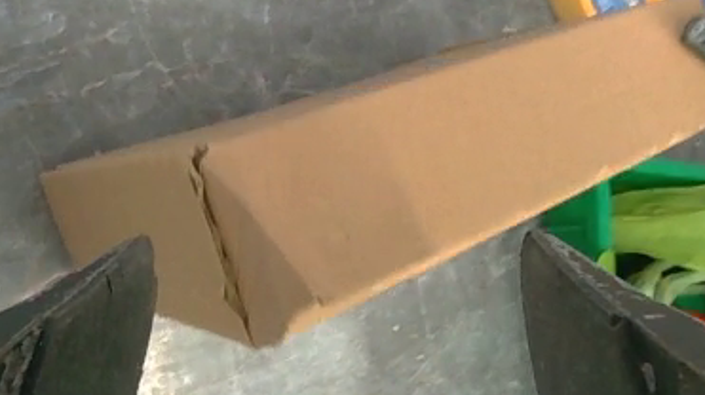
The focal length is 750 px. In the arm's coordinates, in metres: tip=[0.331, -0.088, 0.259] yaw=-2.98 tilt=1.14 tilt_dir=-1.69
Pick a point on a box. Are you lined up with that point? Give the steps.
Box: at (282, 215)
Where the gripper would land if lowered vertically: (69, 276)
Error right in the picture ≈ 0.011 m
Error up in the picture ≈ 0.011 m
Picture right, in the arm's axes = (cos(yaw), sin(yaw)) = (cos(-2.98), sin(-2.98)) = (-0.987, -0.161)
Picture up, in the arm's axes = (-sin(yaw), cos(yaw)) = (0.161, -0.987)
Move = error right * picture right + error up * picture up = 0.011 * (-0.987, -0.161) + 0.011 * (0.161, -0.987) = (-0.009, -0.013) m
Goal = tip + move = (0.331, -0.088) + (-0.009, -0.013) = (0.322, -0.101) m
Length of the move = sqrt((-0.009)^2 + (-0.013)^2) = 0.016 m
Lined up (within 0.02 m)? 0.016 < 0.02, so yes
